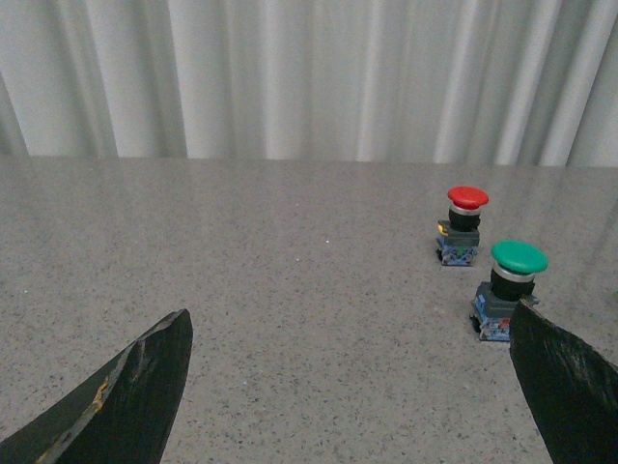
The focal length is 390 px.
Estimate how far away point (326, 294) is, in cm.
35.5
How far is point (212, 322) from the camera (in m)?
0.321
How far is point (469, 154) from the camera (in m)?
0.700
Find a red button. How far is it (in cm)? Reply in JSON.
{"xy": [466, 197], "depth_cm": 36.5}
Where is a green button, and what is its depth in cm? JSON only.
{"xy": [518, 256], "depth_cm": 27.0}
